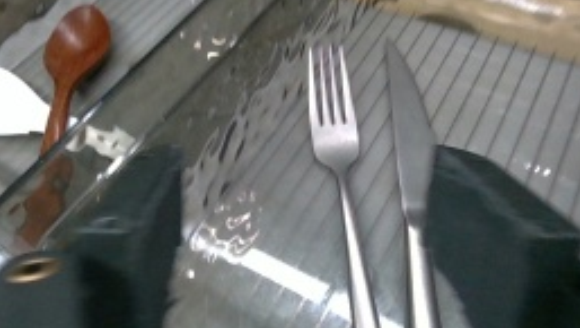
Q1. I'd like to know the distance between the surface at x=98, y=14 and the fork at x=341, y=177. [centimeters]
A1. 18.8

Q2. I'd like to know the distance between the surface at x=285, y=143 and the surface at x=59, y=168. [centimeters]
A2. 11.4

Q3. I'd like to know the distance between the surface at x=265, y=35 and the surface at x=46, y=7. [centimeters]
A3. 19.0

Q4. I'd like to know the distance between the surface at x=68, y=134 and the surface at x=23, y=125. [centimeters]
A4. 11.0

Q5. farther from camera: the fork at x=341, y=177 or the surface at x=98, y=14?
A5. surface at x=98, y=14

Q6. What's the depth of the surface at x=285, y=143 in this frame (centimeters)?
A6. 25.2

